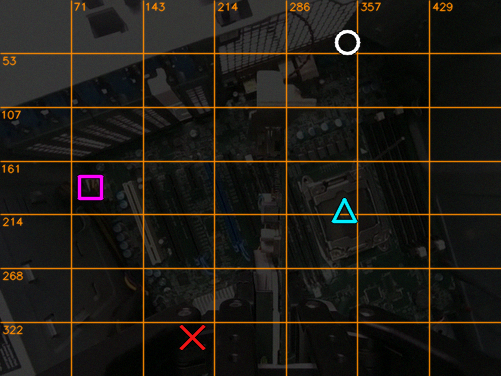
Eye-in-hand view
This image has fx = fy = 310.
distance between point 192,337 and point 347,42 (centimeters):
29.4
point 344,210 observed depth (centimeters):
31.5
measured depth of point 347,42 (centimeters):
29.3
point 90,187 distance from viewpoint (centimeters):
28.0
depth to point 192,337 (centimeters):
9.6
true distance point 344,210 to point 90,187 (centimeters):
24.7
